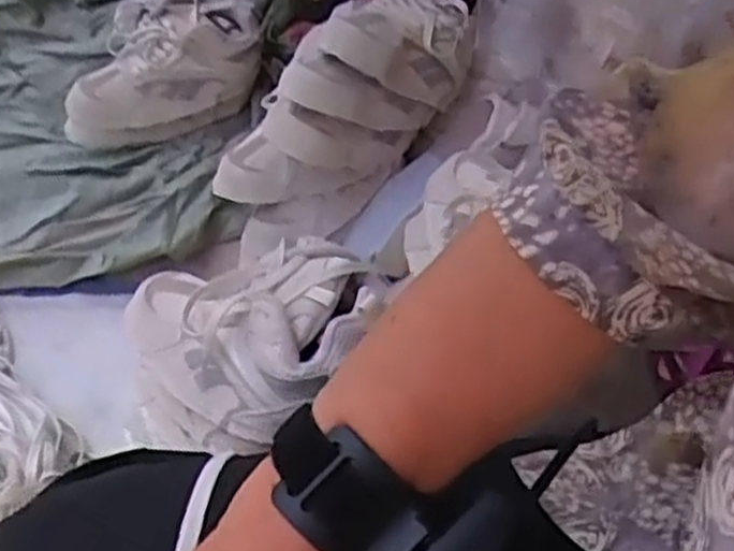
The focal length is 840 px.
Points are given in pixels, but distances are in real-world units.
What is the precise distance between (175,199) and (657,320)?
76.2 cm

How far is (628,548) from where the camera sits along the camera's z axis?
12.16 inches

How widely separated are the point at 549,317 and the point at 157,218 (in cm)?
74.6

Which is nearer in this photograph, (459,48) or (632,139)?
(632,139)

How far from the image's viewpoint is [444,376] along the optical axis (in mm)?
288

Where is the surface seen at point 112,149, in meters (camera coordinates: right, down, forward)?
(-0.314, -0.155, 1.070)

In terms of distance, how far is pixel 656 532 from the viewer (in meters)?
0.309

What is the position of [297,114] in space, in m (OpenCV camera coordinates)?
(-0.065, -0.152, 0.806)

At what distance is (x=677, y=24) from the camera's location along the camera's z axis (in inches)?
36.50

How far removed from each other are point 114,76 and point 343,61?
0.380 m

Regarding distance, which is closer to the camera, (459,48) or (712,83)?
(712,83)

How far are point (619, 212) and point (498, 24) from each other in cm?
81.4

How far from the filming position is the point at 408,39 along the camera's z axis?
0.850 meters

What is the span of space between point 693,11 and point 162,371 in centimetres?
69.1

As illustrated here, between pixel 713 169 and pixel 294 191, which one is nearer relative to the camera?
pixel 713 169

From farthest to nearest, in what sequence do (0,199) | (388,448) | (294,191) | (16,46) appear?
1. (16,46)
2. (0,199)
3. (294,191)
4. (388,448)

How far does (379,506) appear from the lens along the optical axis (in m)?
0.297

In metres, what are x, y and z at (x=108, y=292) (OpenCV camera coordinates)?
(-0.284, 0.019, 0.955)

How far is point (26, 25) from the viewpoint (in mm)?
1159

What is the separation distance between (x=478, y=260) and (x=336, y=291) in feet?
0.959

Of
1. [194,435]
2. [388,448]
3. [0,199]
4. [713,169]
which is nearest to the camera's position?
[713,169]

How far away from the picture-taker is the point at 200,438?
0.603 meters

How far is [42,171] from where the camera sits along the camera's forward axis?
1.012 m
